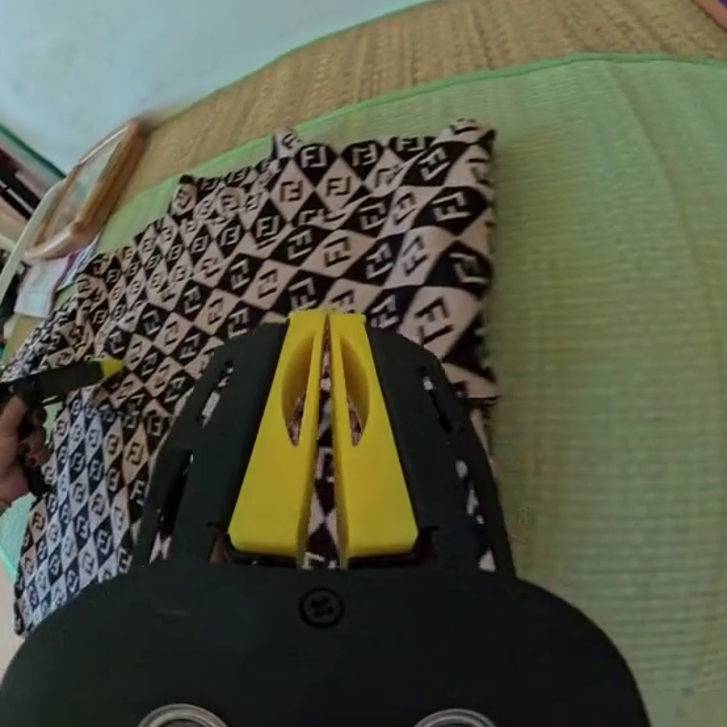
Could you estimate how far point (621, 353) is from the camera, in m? 0.170 meters
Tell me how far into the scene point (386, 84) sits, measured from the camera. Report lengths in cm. 32.4 centimeters
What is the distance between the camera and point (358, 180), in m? 0.284 meters
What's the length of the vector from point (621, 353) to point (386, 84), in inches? 13.6 inches
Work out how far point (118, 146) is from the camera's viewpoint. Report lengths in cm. 53.2 centimeters
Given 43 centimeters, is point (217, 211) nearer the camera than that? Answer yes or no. Yes
